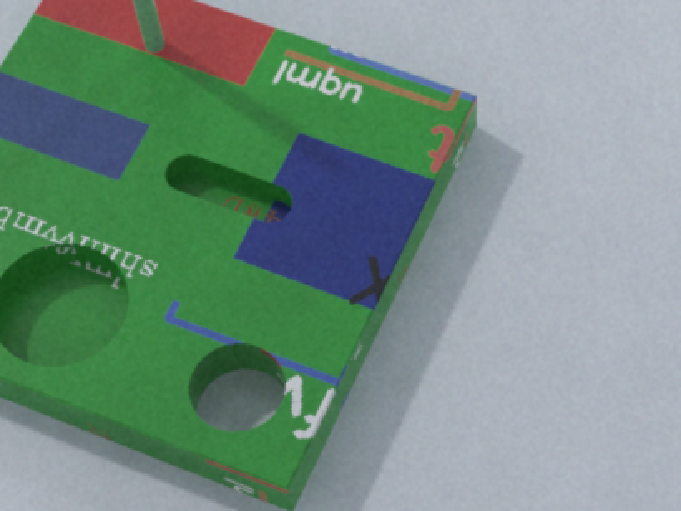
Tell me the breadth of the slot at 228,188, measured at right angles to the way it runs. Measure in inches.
0.4

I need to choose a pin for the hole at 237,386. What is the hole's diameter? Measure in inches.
0.8

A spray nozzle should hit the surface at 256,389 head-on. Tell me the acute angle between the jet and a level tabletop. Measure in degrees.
90

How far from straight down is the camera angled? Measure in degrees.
29

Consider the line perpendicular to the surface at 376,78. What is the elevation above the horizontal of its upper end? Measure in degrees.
90

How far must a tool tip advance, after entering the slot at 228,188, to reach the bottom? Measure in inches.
0.3

